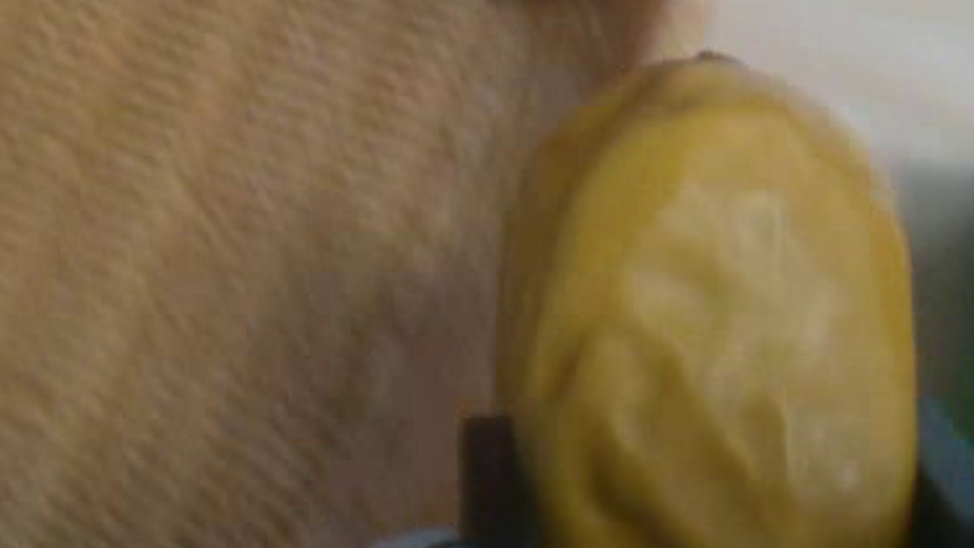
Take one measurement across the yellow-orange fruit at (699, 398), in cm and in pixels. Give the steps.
Physical size ≈ 4.2 cm
Opposite edges: (503, 405), (915, 391)
Size in pixels = √((915 − 503)² + (405 − 391)²) = 412 px
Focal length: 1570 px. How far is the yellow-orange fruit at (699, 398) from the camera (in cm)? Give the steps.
Depth = focal length × physical size ÷ size in pixels = 1570 × 4.2 ÷ 412 = 16.0 cm
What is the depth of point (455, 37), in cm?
37.5
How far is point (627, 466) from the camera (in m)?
0.152
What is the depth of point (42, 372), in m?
0.373
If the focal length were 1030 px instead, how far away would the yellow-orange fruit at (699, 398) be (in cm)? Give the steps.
Depth = focal length × physical size ÷ size in pixels = 1030 × 4.2 ÷ 412 = 10.5 cm
